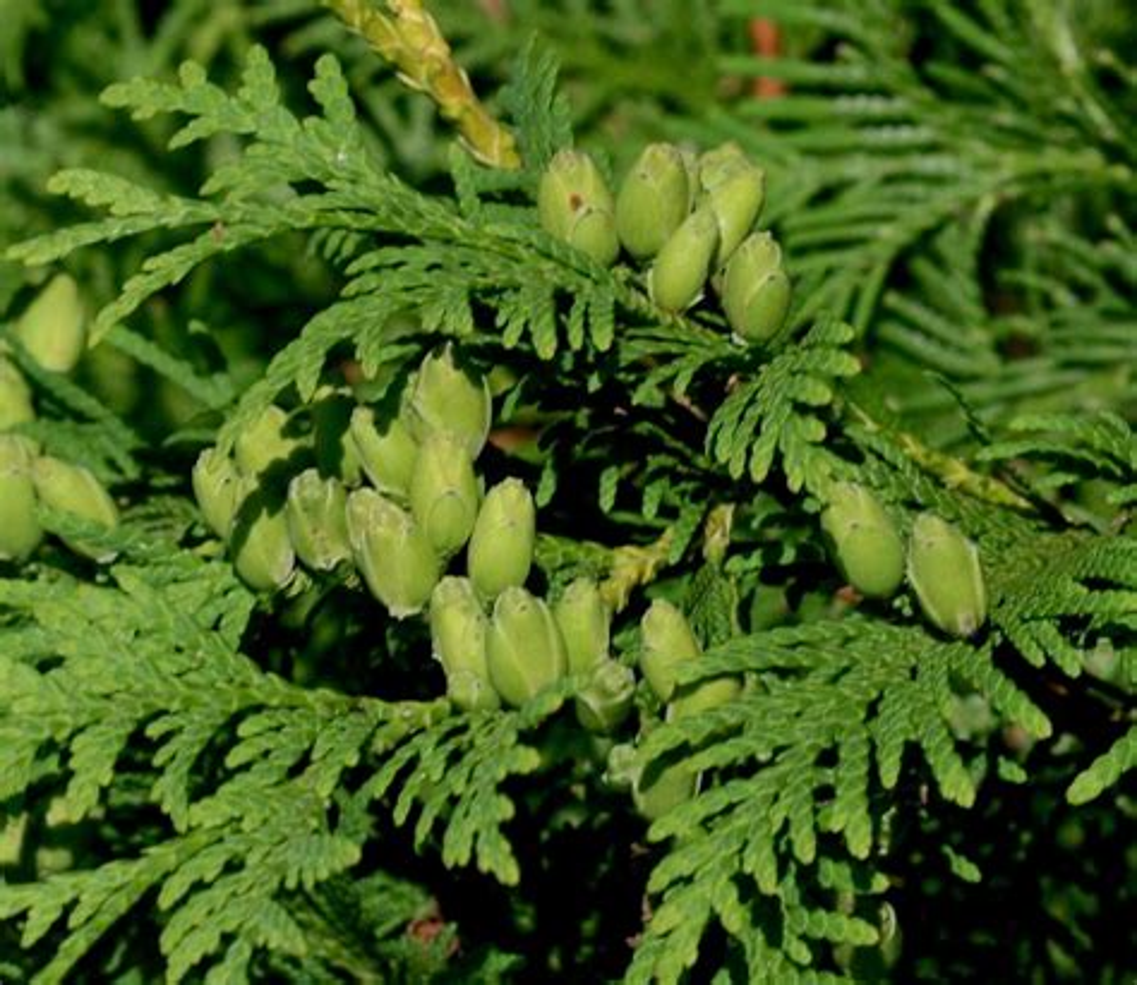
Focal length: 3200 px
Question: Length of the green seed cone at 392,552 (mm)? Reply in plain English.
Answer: Probably 11 mm.

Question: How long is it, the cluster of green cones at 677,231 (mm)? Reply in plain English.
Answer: It measures roughly 23 mm.

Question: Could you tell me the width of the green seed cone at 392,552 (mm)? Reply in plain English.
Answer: Something like 6 mm.

